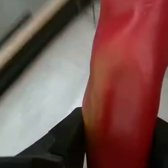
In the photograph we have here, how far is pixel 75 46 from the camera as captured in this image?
10.17 inches

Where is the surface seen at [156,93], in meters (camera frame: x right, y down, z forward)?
(0.028, 0.004, 0.075)

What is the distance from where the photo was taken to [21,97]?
0.24m

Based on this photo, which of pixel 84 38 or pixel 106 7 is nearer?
pixel 106 7

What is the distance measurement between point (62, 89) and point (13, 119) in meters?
0.07

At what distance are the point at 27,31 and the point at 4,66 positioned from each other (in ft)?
0.17

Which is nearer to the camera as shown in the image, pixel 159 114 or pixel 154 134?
pixel 154 134

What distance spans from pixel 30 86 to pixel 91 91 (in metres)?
0.18

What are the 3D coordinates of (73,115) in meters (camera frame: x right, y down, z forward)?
(-0.005, 0.015, 0.094)

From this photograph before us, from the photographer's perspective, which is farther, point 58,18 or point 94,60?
point 58,18

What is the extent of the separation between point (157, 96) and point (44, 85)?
18.5 centimetres

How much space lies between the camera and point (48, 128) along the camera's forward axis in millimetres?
230

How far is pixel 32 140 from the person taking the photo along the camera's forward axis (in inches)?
8.93

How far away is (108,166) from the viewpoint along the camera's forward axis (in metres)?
0.08

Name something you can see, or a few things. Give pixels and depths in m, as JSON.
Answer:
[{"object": "long red pepper", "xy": [127, 75], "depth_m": 0.074}]

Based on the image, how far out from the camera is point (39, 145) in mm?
66

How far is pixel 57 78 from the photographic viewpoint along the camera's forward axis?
0.807 feet
